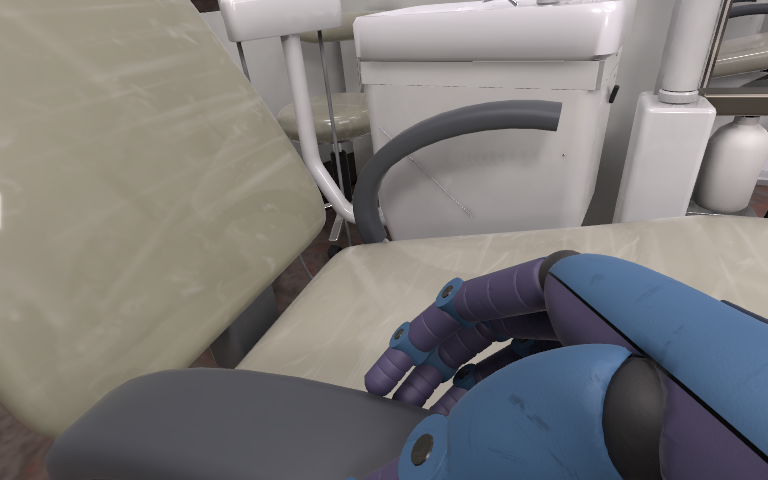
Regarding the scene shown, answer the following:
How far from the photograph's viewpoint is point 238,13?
75.6cm

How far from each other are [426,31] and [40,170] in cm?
55.3

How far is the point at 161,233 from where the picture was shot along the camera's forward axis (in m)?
0.484

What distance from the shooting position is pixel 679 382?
0.069 m

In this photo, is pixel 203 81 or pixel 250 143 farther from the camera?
pixel 250 143

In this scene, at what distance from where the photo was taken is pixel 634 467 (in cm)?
7.2

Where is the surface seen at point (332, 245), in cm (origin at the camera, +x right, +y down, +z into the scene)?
(-16.7, 1.8, 138.6)

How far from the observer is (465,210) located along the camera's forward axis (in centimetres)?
82.3

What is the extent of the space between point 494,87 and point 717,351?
26.81 inches

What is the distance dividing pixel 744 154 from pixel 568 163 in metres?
0.356

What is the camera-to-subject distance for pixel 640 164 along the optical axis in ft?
2.518

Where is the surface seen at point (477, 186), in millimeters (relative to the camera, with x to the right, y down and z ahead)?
(172, -98, 786)

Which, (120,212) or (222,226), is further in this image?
(222,226)

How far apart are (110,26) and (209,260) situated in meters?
0.292

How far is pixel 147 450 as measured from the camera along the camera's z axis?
19.0cm

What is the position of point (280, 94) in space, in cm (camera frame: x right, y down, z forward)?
(-37.2, -52.3, 154.1)

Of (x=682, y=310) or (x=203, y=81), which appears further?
(x=203, y=81)

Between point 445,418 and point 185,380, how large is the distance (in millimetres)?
169

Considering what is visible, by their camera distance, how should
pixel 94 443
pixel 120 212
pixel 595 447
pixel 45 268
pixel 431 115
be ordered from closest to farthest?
pixel 595 447
pixel 94 443
pixel 45 268
pixel 120 212
pixel 431 115

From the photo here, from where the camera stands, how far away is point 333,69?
165.7 centimetres

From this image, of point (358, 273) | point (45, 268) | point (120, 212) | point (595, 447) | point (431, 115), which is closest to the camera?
point (595, 447)

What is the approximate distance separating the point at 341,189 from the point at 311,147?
0.188 meters

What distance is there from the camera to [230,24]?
763 millimetres
